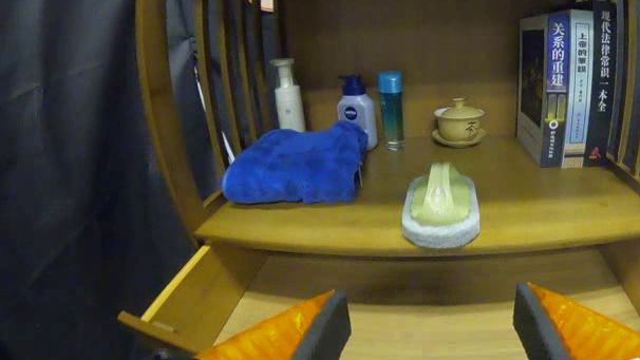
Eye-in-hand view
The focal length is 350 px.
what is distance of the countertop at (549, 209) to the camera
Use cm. 31.4
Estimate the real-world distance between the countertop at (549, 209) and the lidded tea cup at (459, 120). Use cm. 24.5
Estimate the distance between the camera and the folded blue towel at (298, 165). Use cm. 41.1
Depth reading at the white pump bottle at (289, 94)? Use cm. 57.7
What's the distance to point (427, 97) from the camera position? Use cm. 59.0
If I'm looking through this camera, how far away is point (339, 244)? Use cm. 34.1
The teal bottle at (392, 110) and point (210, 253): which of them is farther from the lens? teal bottle at (392, 110)
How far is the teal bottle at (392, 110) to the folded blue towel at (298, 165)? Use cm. 22.6
